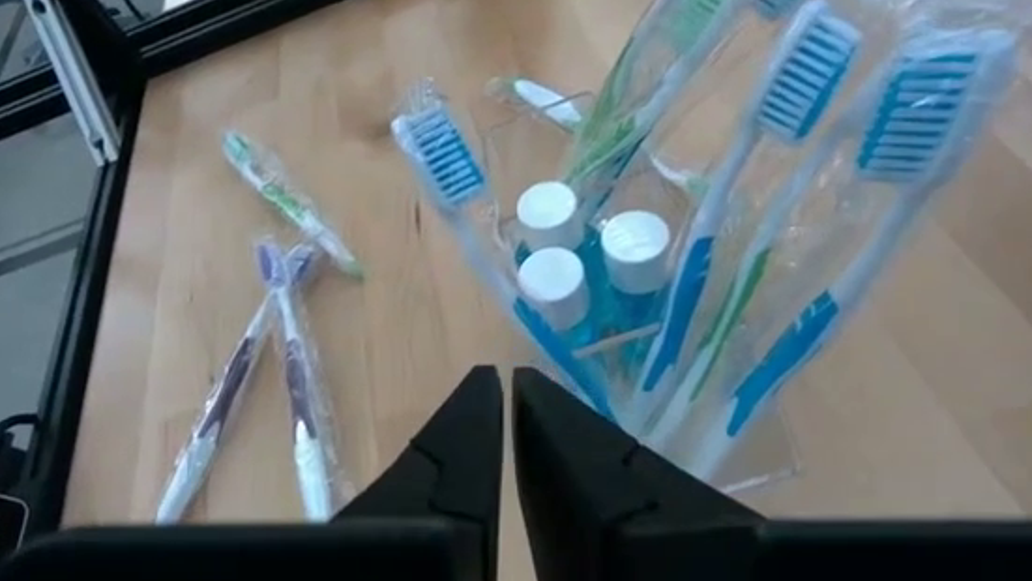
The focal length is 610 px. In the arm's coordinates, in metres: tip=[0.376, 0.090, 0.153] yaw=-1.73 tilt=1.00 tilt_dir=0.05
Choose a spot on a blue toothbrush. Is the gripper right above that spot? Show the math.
Blue toothbrush: pixel (426, 132)
Spot straight below the gripper: (610, 567)
Offset right in the picture ≈ -0.020 m
Offset up in the picture ≈ 0.079 m
Picture right, in the arm's axes = (cos(yaw), sin(yaw)) = (cos(-1.73), sin(-1.73)) = (-0.159, -0.987)
Picture up, in the arm's axes = (-sin(yaw), cos(yaw)) = (0.987, -0.159)
Move = offset right × picture right + offset up × picture up = -0.020 × (-0.159, -0.987) + 0.079 × (0.987, -0.159) = (0.081, 0.007) m
New position = tip + move = (0.376, 0.090) + (0.081, 0.007) = (0.457, 0.097) m
Distance to move = √(0.081² + 0.007²) = 0.081 m
Lined up (within 0.02 m)? 0.081 ≥ 0.02, so no
